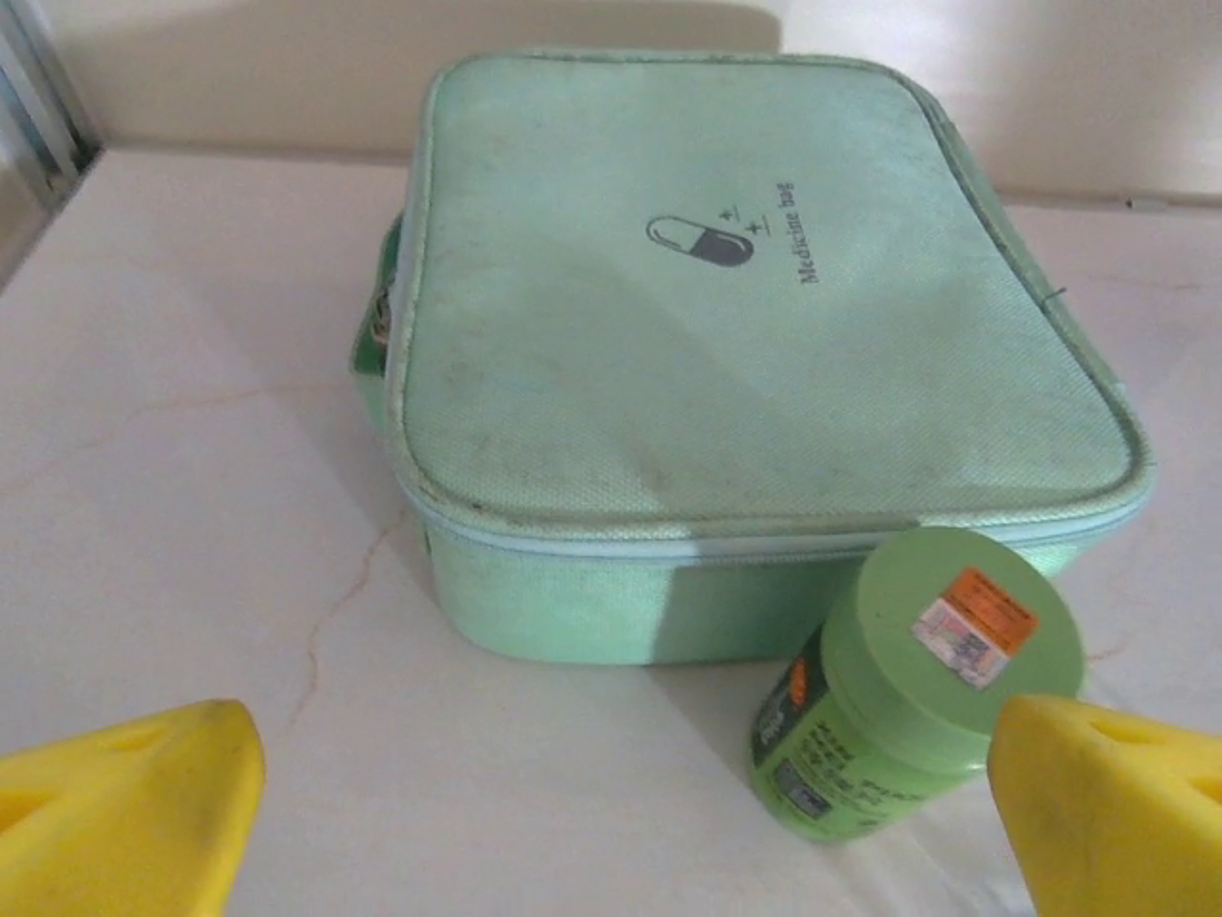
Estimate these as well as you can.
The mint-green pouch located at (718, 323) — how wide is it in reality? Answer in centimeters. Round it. Roughly 24 cm.
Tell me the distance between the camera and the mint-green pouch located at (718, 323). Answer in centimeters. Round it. It's about 23 cm away.
